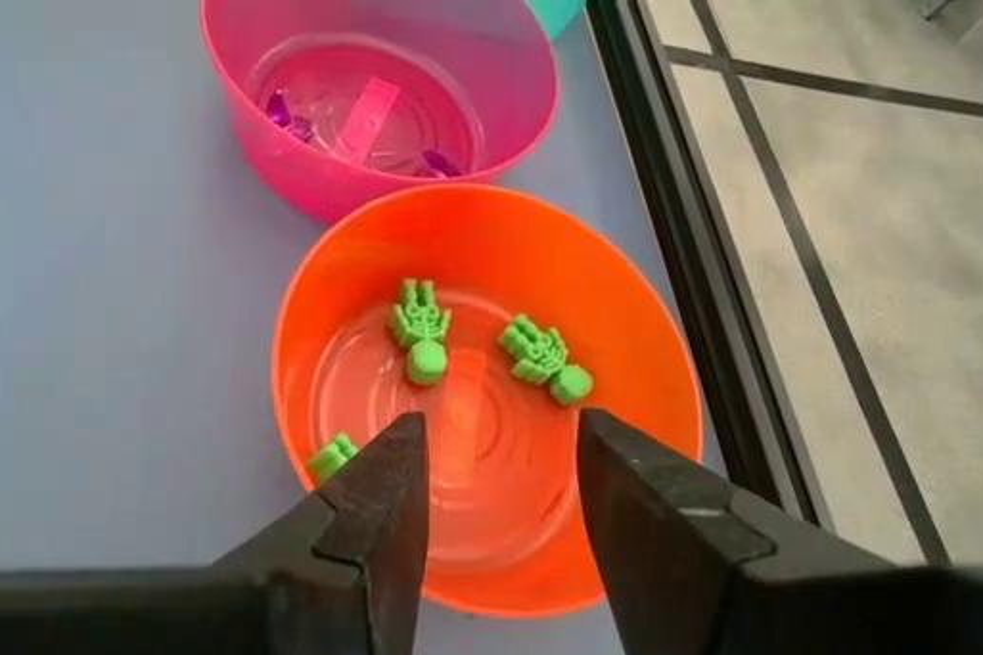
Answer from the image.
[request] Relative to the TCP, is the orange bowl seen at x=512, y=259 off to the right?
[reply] Yep.
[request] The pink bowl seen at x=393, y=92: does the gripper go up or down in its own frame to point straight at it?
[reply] Up.
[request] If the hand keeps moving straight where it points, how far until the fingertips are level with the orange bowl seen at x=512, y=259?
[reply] 10.5 centimeters.
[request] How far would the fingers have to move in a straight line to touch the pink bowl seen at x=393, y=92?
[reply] 18.5 centimeters.
